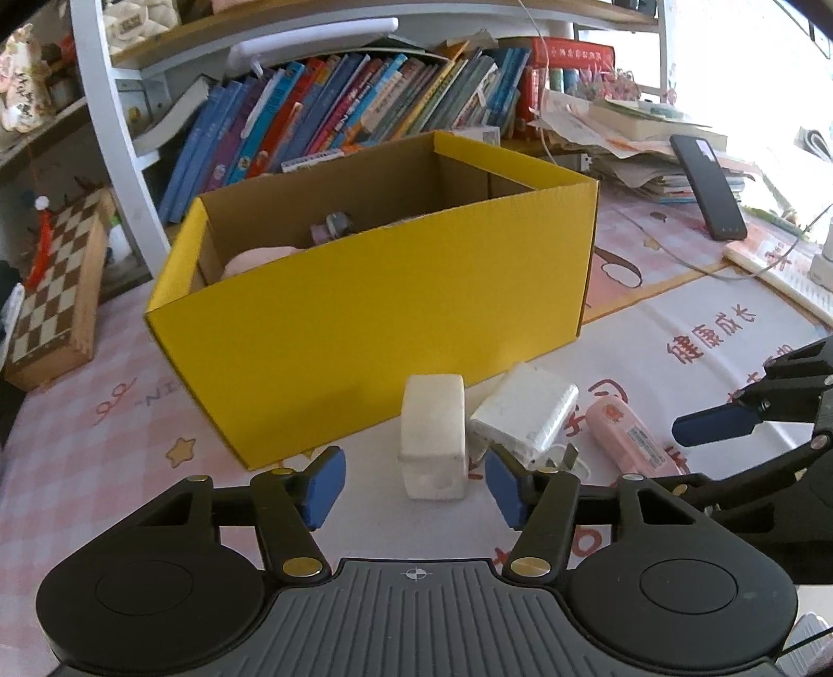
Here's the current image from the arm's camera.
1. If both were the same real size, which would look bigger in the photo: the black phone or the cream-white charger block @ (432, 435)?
the cream-white charger block
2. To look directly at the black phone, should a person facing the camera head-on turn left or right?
left
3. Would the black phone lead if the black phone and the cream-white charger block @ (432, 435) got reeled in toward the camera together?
no
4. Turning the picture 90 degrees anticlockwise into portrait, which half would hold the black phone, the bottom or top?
top
